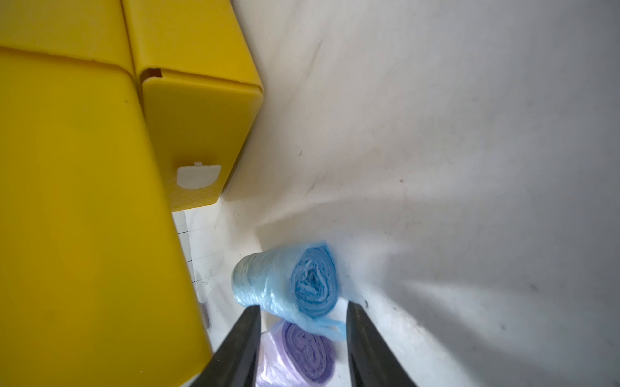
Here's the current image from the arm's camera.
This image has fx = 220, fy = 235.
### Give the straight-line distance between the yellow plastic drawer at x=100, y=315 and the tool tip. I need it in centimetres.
7.5 cm.

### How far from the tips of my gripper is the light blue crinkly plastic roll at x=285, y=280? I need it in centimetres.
2.1 cm.

